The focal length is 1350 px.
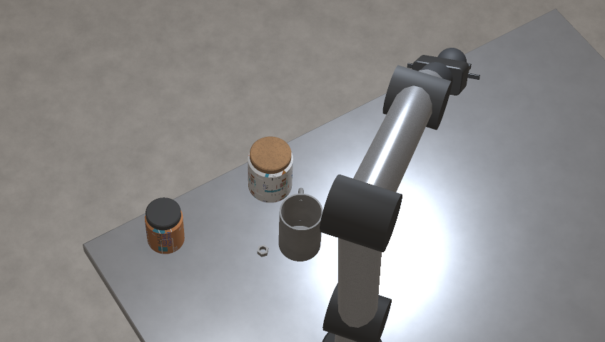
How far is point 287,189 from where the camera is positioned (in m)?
2.587

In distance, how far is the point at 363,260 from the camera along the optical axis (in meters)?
1.977

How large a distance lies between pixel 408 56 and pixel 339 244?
5.695ft

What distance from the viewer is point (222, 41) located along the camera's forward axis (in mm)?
3656

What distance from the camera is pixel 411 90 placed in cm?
220.4

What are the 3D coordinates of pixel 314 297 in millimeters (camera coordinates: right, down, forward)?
(23, 234, 2489)

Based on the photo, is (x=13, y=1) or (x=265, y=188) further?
(x=13, y=1)

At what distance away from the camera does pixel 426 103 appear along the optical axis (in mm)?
2194

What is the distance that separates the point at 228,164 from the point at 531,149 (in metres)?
0.980

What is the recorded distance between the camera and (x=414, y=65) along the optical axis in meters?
2.402

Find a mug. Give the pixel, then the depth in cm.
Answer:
(300, 217), 254.8 cm

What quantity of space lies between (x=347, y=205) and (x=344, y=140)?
0.834 metres

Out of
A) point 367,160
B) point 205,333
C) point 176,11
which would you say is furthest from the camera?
point 176,11

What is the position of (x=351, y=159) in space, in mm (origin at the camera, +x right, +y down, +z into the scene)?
(97, -23, 2667)

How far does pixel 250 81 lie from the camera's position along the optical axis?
3582 mm

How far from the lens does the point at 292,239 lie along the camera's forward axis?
2.469 meters

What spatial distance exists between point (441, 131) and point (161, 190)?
93.0cm

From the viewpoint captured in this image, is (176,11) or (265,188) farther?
(176,11)
